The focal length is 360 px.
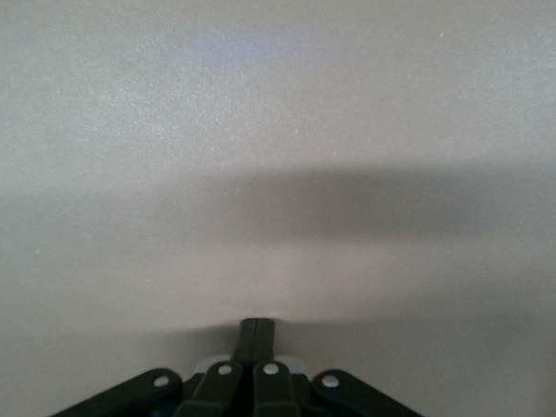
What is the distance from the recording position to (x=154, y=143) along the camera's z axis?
14.9cm

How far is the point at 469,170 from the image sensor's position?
14.5cm

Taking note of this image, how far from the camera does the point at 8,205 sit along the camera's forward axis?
15.5cm

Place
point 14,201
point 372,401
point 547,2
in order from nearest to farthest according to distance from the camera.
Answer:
point 372,401 → point 547,2 → point 14,201

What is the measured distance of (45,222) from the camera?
0.512ft

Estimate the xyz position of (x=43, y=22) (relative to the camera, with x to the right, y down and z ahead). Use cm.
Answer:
(-9.3, -7.3, 14.4)

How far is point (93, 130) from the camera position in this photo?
0.149m

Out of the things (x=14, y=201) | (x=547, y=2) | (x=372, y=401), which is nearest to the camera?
(x=372, y=401)

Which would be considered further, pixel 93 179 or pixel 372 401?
pixel 93 179

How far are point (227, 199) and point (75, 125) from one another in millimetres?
70

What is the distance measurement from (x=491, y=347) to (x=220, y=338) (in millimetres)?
120

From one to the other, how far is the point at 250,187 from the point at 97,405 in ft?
0.294

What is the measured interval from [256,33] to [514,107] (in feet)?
0.346

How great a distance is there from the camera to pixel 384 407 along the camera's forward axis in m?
0.098

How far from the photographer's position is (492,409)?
160mm

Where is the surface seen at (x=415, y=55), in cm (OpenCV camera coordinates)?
(5.3, -5.9, 13.9)

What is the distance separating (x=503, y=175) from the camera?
0.475 feet

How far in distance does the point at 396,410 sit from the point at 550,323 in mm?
103

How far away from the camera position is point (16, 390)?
0.169 m

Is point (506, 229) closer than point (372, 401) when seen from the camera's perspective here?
No

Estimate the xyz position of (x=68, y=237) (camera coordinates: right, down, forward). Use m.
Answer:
(-0.091, 0.013, 0.156)

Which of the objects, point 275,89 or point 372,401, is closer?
point 372,401

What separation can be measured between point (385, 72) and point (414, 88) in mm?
13
